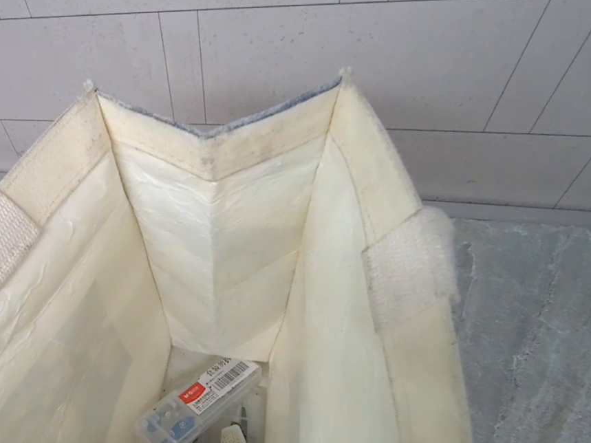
Find the distance between pixel (201,38) and the camera.
Roughly 455 millimetres
Can you estimate how far pixel (201,38) is from pixel (241,196)?
Roughly 250 millimetres
600 millimetres: is pixel (329,281) farther than that from the camera? True or false?
False
